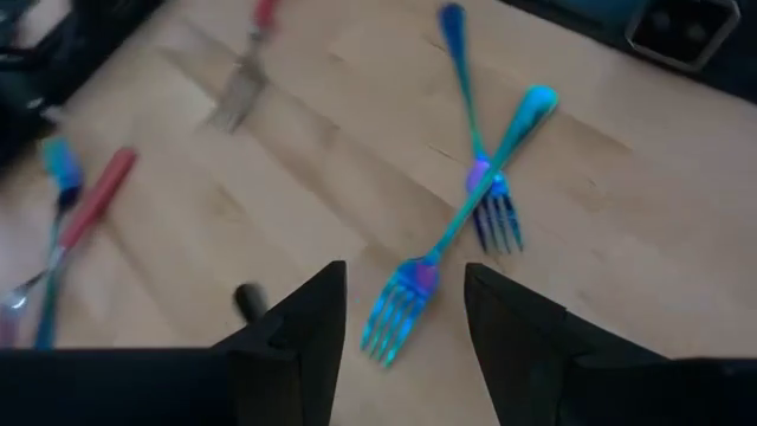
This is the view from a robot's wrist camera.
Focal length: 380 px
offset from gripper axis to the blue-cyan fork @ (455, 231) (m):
right: 0.04, down: 0.03
